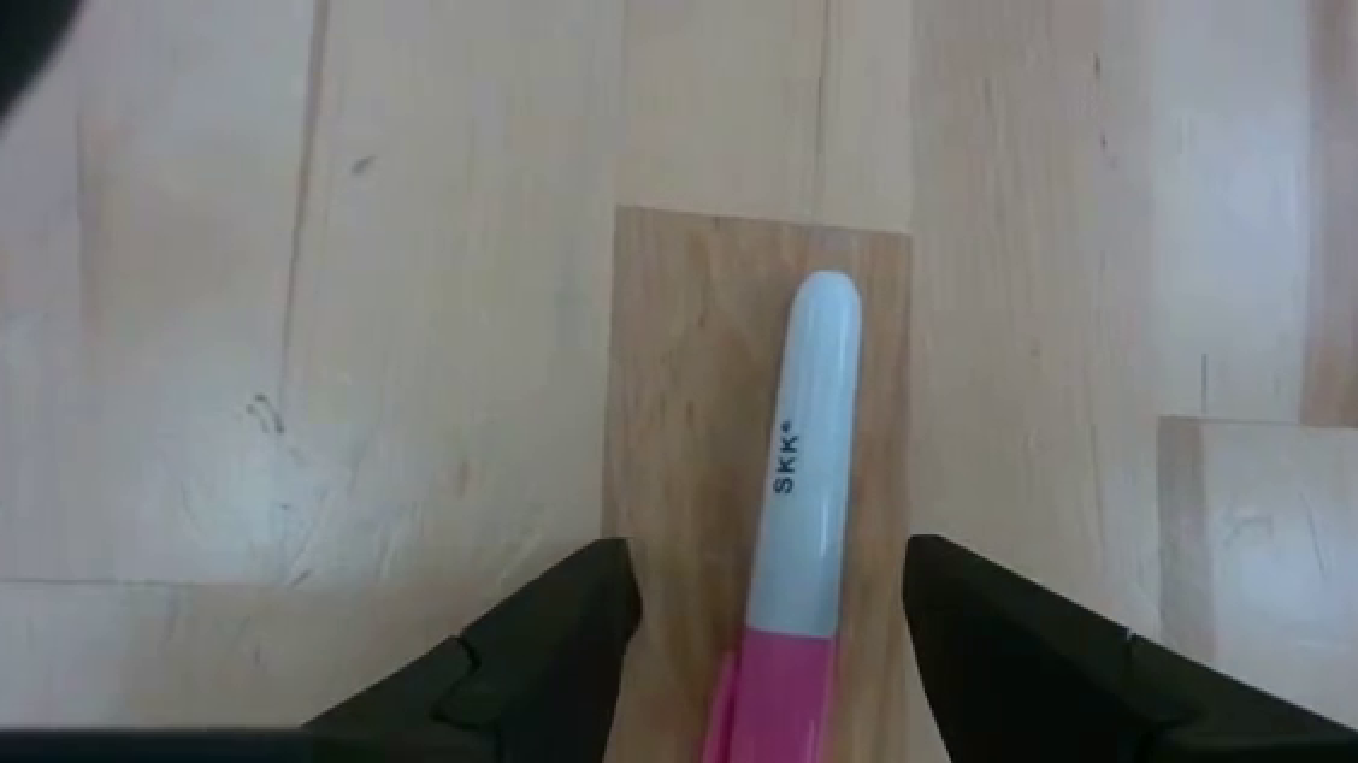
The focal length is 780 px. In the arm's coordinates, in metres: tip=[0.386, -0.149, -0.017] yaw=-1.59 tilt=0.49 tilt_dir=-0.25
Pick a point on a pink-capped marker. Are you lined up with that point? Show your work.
Pink-capped marker: at (766, 735)
Spot straight below the gripper: (770, 576)
Offset right in the picture: about -0.003 m
Offset up in the picture: about -0.018 m
Picture right, in the arm's axes = (cos(yaw), sin(yaw)) = (cos(-1.59), sin(-1.59)) = (-0.019, -1.000)
Picture up, in the arm's axes = (-sin(yaw), cos(yaw)) = (1.000, -0.019)
Move = offset right * picture right + offset up * picture up = -0.003 * (-0.019, -1.000) + (-0.018) * (1.000, -0.019) = (-0.018, 0.003) m
Goal = tip + move = (0.386, -0.149) + (-0.018, 0.003) = (0.368, -0.146) m
Distance to move = sqrt((-0.018)^2 + 0.003^2) = 0.018 m
Lined up (within 0.02 m)? 0.018 < 0.02, so yes
